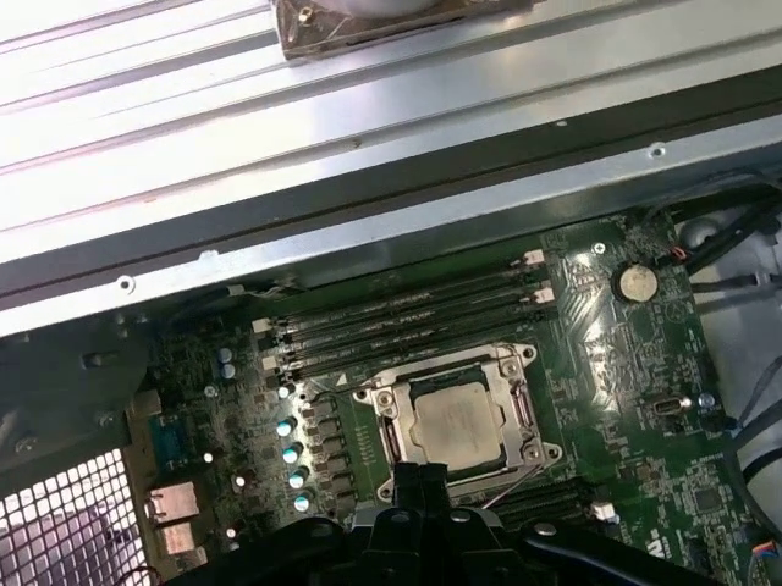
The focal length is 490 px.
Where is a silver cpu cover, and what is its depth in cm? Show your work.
Pixel: (457, 409)
Edges: (384, 443), (532, 405)
Size in pixels = √((532 − 384)² + (443 − 405)²) = 153 px
Actual size ≈ 8.2 cm
Distance = focal length × actual size / size in pixels = 490 × 8.2 / 153 = 26.3 cm
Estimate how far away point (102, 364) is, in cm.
19.2
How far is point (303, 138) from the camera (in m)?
0.303
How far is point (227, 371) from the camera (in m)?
0.263
